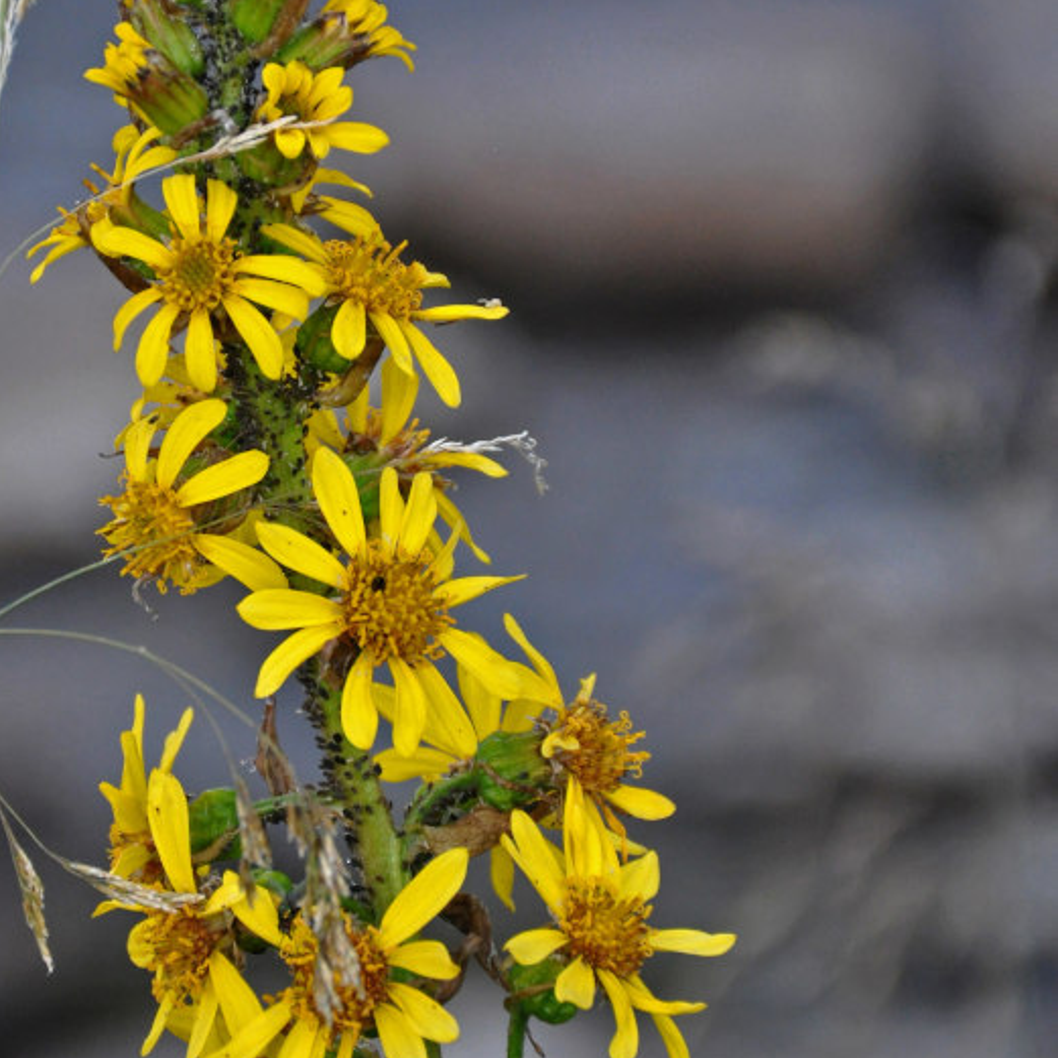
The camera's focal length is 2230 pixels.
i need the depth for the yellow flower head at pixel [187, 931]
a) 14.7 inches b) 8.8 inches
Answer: b
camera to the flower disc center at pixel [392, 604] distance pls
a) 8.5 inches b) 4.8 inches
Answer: a
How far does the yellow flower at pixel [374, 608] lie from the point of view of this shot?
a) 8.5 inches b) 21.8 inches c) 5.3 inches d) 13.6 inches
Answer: a
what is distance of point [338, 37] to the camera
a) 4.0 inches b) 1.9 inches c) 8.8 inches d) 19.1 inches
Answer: c
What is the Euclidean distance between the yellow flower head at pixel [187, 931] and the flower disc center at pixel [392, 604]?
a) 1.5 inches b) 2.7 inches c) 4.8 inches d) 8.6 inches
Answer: a
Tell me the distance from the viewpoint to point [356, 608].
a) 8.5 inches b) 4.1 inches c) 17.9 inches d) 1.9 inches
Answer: a
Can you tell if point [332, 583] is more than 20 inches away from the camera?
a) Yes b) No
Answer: b
